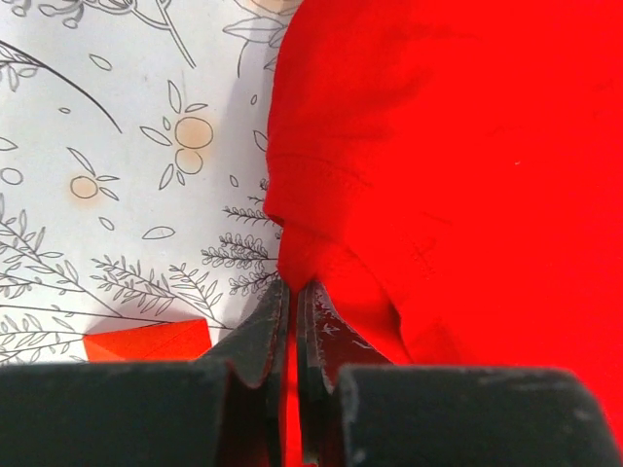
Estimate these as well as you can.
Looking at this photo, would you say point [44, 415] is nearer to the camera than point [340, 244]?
yes
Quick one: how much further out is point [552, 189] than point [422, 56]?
3.3 centimetres more distance.
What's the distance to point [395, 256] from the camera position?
Depth: 17.5 centimetres.
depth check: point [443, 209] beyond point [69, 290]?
yes
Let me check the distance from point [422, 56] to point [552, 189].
8.6 centimetres
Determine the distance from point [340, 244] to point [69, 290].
Best guess: 10.3 centimetres.
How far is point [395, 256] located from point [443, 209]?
That's roughly 2.9 centimetres.
